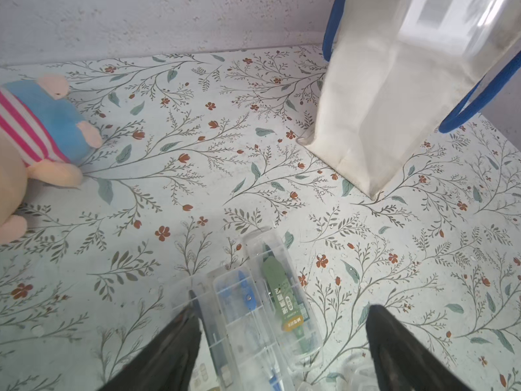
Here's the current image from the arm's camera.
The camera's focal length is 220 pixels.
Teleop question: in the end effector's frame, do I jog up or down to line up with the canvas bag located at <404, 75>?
up
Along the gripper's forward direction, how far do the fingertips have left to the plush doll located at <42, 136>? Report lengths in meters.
0.160
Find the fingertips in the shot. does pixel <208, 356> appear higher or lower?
lower
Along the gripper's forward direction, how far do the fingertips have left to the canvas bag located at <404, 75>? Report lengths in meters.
0.190
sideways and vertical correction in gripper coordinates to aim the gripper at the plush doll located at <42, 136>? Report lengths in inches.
left: 9.9 / up: 1.4
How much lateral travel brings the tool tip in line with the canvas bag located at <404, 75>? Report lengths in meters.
right: 0.118
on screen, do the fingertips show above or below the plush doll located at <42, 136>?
below
